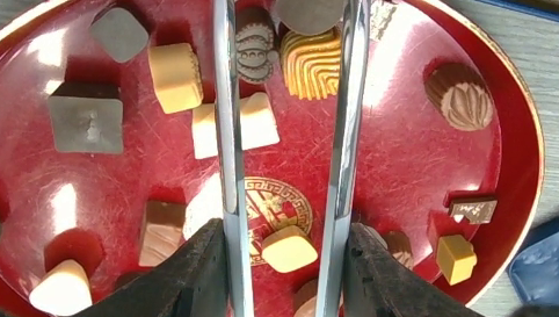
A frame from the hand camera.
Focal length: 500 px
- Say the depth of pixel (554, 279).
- Somewhere near 348 millimeters.
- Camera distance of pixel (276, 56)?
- I'd say 195 millimeters.
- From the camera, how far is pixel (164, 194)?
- Around 255 millimeters.
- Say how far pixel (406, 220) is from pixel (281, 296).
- 96 millimeters or so.
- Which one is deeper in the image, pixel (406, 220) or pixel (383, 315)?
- It would be pixel (406, 220).
